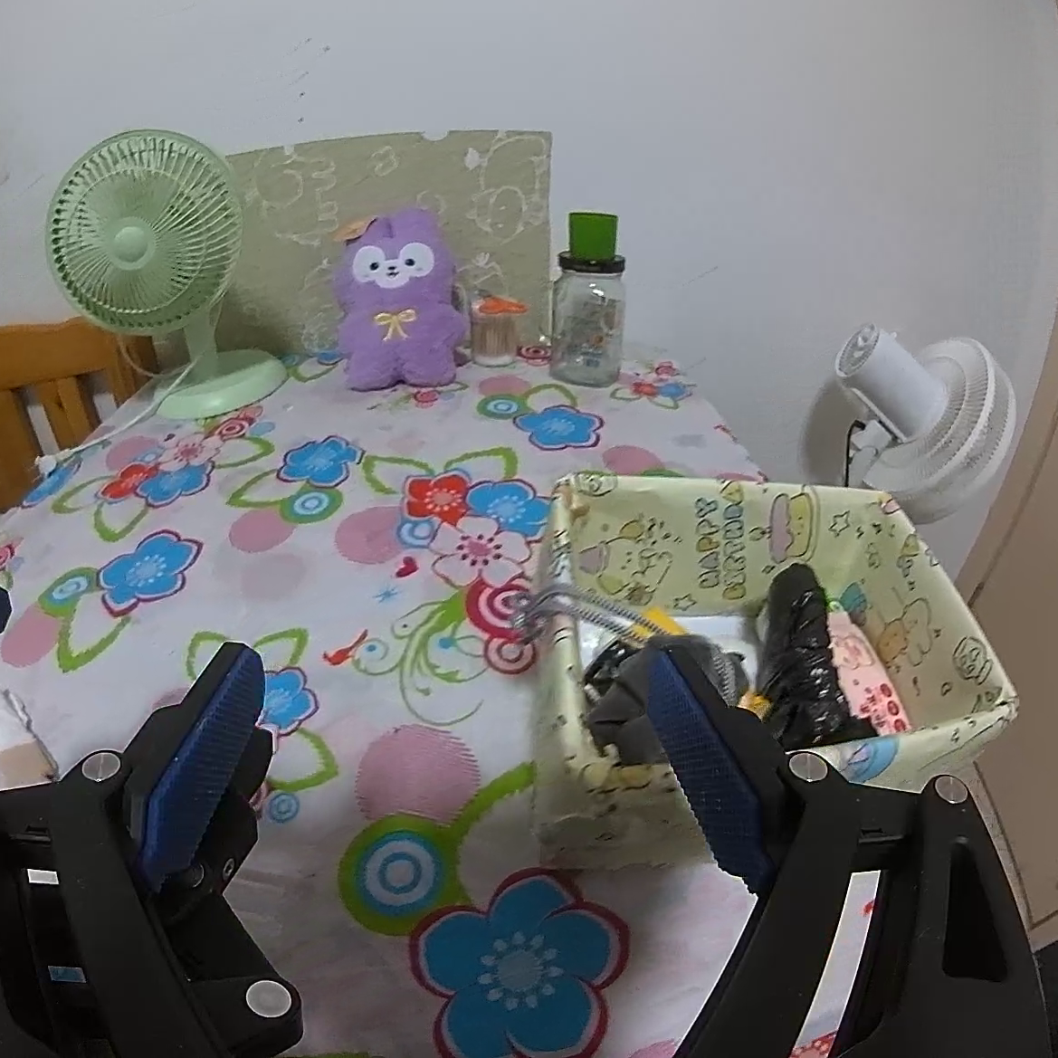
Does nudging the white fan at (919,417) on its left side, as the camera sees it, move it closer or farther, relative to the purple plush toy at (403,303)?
Farther.
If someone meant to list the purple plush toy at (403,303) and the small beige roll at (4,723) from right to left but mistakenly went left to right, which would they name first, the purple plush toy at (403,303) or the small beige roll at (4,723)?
The small beige roll.
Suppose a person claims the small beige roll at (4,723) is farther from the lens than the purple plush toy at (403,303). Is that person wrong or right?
Wrong.
